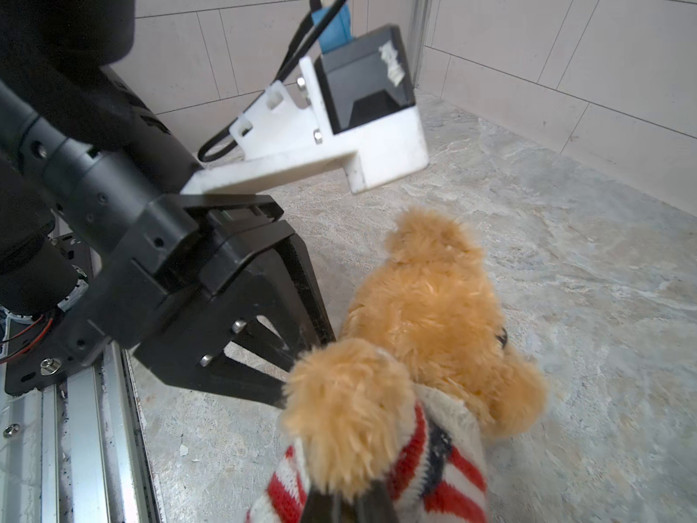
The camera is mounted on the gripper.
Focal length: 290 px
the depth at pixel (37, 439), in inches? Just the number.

8.7

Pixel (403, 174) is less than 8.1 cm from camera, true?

No.

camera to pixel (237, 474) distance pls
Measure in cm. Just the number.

21.4

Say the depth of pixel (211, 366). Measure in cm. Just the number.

12.1

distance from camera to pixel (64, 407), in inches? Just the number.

9.7

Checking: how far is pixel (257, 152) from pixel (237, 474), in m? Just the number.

0.220

